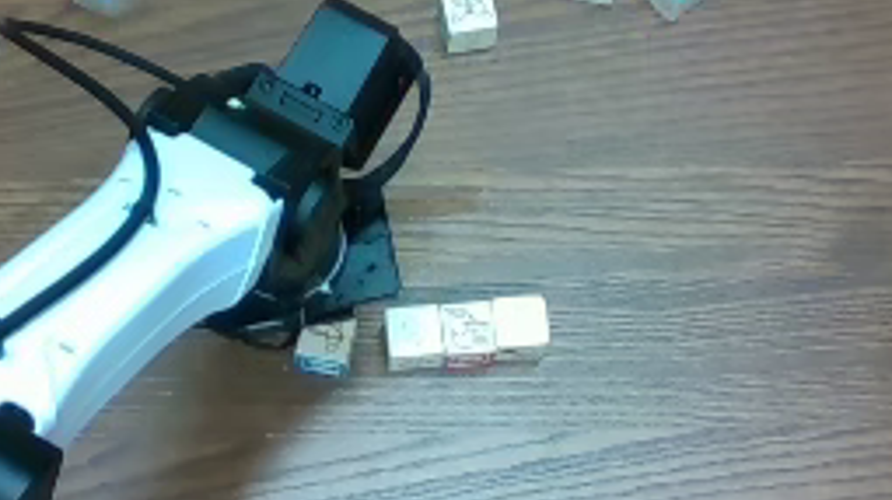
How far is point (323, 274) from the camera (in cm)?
76.4
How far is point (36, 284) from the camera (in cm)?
52.0
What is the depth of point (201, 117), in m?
0.63
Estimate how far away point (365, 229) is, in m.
0.81
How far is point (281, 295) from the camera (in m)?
0.77
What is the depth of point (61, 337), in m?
0.51
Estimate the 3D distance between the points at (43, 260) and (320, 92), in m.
0.20
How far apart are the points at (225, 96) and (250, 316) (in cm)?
18.7
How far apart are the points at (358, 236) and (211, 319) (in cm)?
8.5
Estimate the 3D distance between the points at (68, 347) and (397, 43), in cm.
26.9
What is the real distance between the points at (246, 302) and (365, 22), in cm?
17.4
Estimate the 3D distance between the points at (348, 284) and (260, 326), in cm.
4.9
